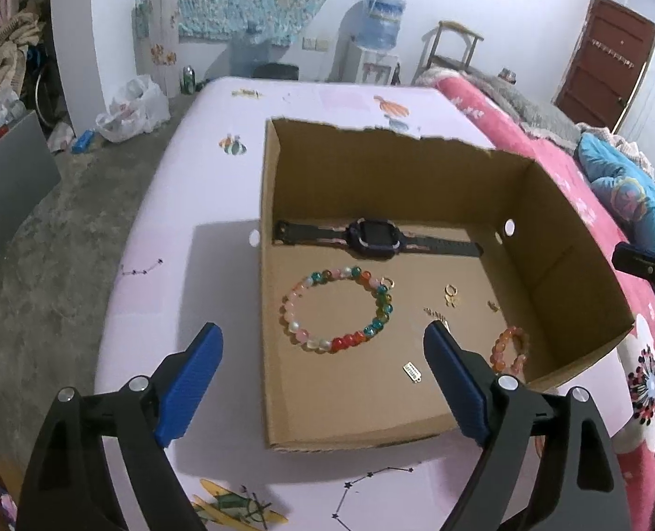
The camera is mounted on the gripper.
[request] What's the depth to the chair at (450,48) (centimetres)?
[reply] 148.4
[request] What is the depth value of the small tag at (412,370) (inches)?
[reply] 8.3
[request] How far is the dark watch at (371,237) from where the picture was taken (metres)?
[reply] 0.265
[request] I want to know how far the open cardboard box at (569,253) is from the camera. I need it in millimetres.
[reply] 214
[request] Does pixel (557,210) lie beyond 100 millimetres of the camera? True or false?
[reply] true
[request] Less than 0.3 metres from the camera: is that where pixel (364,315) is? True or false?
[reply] true
